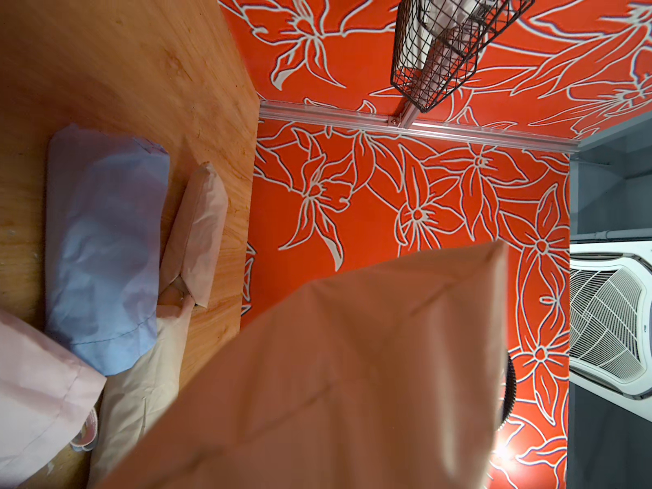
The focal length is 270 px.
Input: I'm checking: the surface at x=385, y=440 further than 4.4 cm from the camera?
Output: Yes.
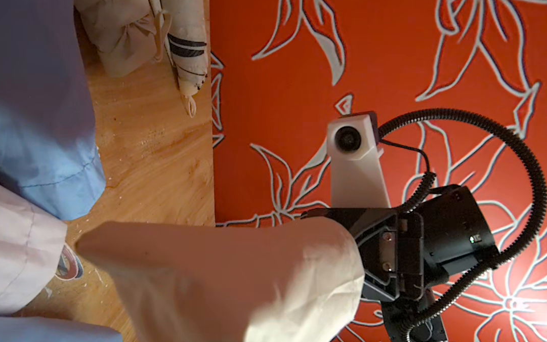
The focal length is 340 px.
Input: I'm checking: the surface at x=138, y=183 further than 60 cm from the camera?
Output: No.
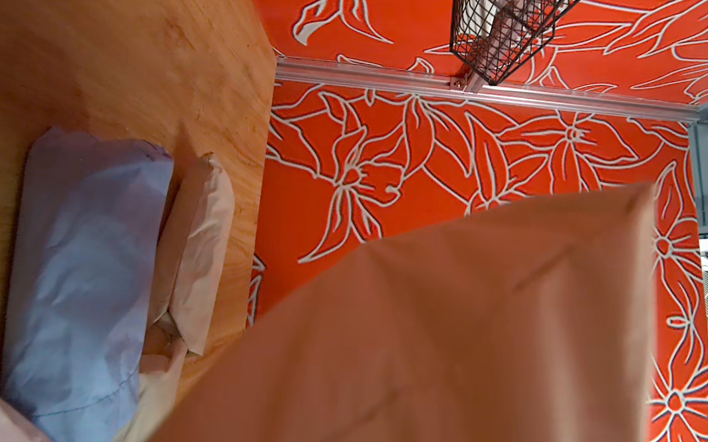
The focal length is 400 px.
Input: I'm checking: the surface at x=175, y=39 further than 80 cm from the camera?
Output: No.
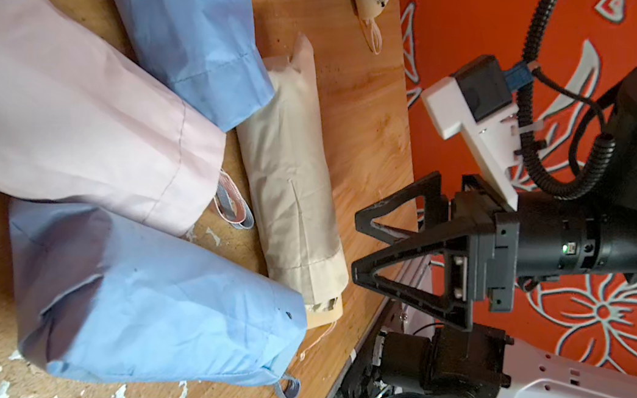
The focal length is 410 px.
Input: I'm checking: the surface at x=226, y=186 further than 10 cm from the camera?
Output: Yes.
